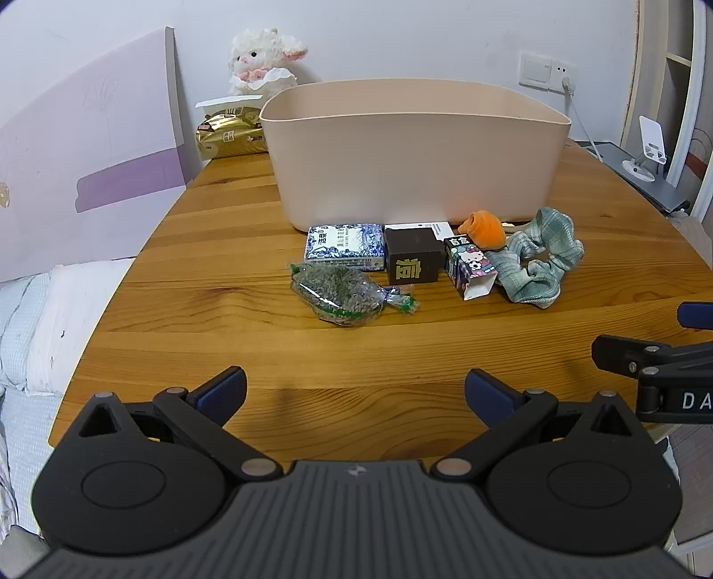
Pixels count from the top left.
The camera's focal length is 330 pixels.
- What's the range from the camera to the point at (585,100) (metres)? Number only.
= 0.616
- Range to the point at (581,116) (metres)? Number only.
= 0.650
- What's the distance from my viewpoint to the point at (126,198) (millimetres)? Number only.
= 645
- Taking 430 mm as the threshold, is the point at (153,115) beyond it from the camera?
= Yes
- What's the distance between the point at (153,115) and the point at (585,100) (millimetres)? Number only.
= 1052
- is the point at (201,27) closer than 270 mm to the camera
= No
